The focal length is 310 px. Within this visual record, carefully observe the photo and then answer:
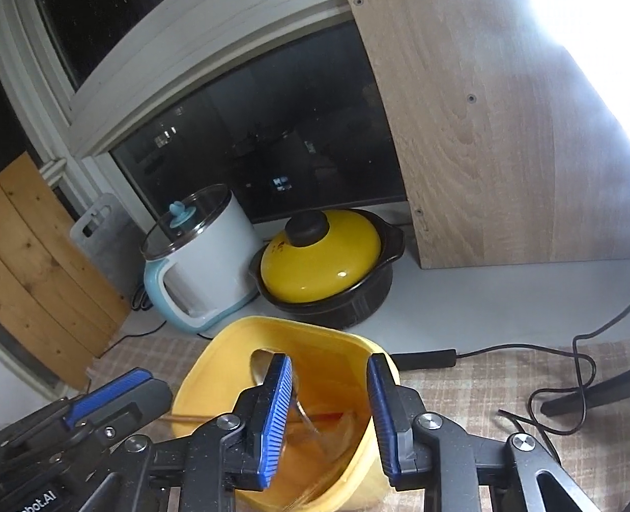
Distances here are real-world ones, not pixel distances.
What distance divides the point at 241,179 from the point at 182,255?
214mm

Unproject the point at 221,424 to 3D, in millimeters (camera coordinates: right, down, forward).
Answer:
(-27, 47, 76)

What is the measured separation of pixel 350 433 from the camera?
0.826 ft

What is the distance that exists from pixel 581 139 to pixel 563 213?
0.298 feet

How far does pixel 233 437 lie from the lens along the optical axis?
73 mm

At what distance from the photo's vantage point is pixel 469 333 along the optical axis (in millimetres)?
297

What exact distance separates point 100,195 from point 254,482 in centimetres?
73.8

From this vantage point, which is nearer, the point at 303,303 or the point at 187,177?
the point at 303,303

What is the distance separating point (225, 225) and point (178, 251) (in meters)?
0.07

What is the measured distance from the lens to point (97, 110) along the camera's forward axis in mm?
433

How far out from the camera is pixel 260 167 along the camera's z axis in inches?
20.55

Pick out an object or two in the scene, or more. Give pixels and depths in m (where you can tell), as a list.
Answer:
- blurred chopstick (284,509): 0.116 m
- clear plastic spoon (320,432)

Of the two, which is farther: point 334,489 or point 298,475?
point 298,475

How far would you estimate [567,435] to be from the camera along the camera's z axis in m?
0.17

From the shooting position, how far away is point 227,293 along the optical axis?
44.5cm

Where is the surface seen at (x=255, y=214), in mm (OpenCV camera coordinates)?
(-116, -81, 603)

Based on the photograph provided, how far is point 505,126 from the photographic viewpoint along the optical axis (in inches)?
9.88

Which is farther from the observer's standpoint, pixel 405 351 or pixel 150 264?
pixel 150 264
